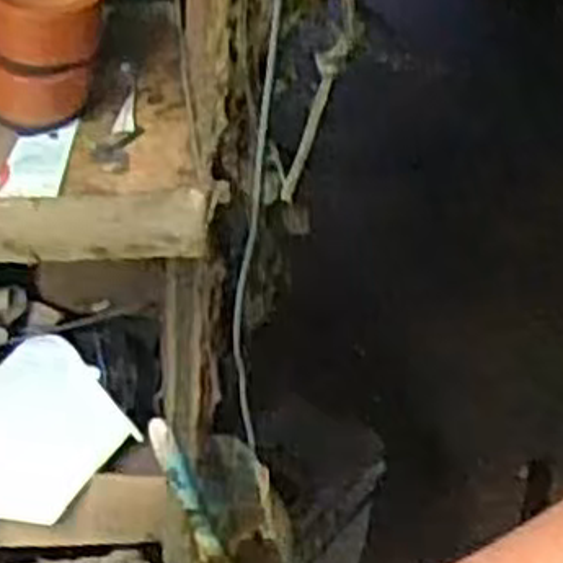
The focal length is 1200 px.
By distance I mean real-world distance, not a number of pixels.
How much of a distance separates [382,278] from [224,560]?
19.18 inches

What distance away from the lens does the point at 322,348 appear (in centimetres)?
117.9

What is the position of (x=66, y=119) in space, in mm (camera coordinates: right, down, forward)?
(-105, -79, 573)

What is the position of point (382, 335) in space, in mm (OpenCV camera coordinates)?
(99, 53, 1201)

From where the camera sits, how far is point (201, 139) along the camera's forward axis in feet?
1.754

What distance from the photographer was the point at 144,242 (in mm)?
527

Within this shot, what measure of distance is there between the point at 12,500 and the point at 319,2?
381 mm

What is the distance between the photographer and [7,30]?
52.6 cm

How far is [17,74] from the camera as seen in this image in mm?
543

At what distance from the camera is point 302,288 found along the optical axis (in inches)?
43.07

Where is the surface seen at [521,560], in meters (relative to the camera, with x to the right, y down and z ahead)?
(0.072, 0.084, 0.375)

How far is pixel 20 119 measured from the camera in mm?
568

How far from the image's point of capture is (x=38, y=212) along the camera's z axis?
0.510 meters

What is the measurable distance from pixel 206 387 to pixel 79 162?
0.512 feet

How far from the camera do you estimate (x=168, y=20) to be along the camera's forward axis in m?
0.674

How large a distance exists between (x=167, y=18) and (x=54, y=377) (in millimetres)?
231

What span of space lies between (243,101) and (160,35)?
0.536 feet
